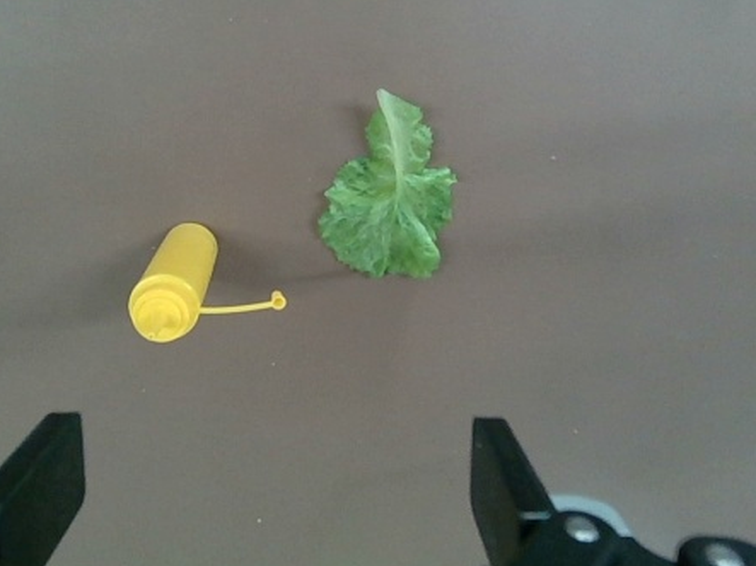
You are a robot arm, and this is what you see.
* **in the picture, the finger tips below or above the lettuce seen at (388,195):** below
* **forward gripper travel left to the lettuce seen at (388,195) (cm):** 41
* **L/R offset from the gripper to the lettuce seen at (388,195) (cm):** right: 7
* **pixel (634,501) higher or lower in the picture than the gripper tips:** lower
